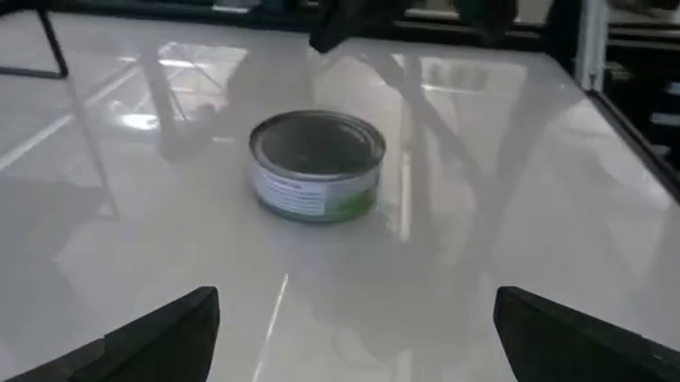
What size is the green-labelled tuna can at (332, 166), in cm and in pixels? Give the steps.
Physical span ≈ 7.7 cm
Endpoints: (250, 166), (379, 166)
Span in the image = 379 - 250 = 129 px
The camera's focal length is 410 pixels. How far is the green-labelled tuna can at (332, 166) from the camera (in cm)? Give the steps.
Depth = focal length * physical span / span in the image = 410 * 7.7 / 129 = 24.5 cm
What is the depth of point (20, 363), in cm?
17.4
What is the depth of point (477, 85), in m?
0.428
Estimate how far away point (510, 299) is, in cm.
10.0
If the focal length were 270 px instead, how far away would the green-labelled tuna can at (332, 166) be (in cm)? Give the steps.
Depth = focal length * physical span / span in the image = 270 * 7.7 / 129 = 16.1 cm
